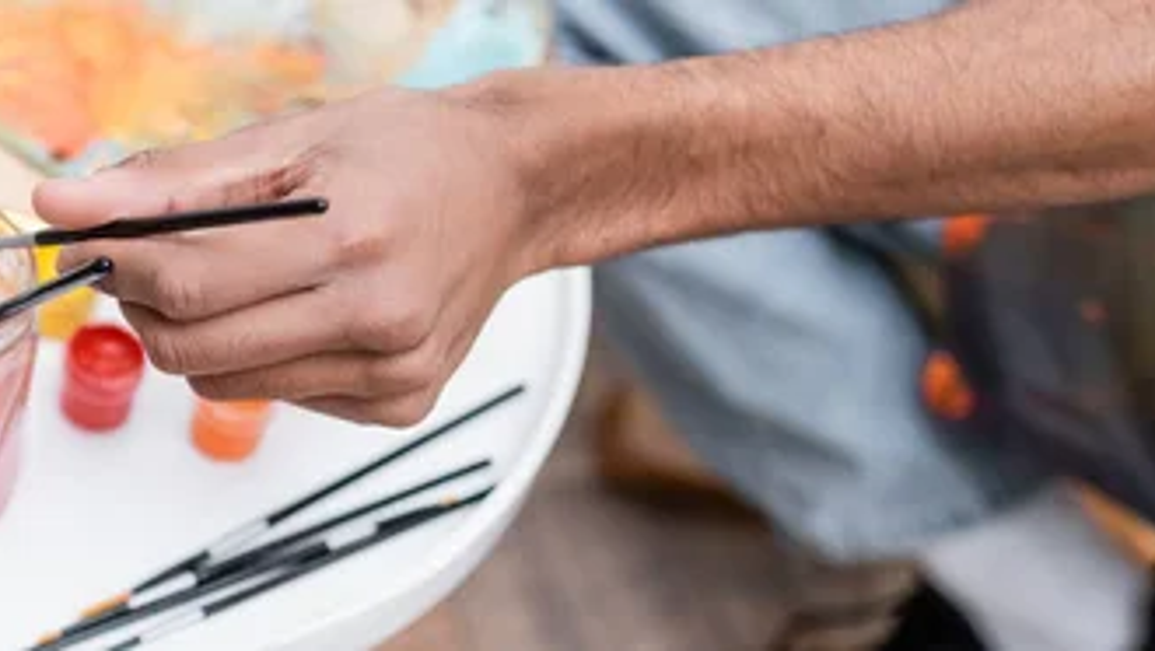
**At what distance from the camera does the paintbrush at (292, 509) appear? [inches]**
39.2in

